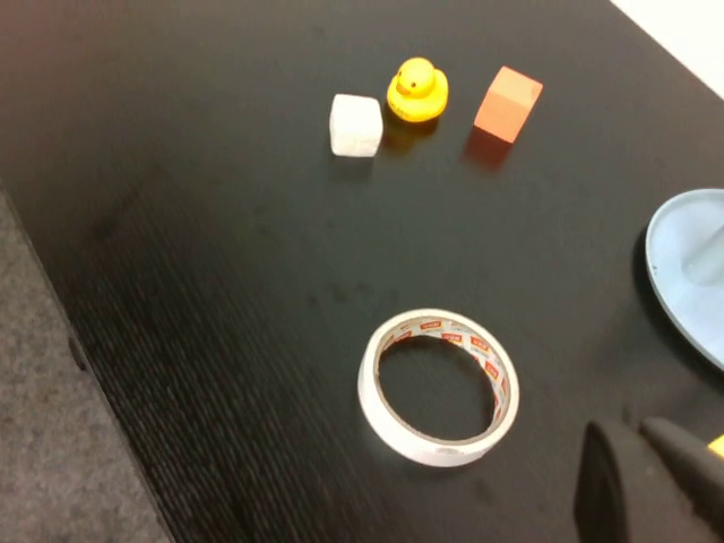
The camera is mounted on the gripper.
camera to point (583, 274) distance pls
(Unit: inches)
Its depth is about 17.0 in.
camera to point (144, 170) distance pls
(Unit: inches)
Its depth is about 16.3 in.
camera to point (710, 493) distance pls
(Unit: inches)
Its depth is about 3.5 in.
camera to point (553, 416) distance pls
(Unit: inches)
Its depth is about 14.5 in.
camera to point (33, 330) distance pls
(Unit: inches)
Its depth is about 42.2 in.
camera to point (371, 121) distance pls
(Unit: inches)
Its depth is about 17.4 in.
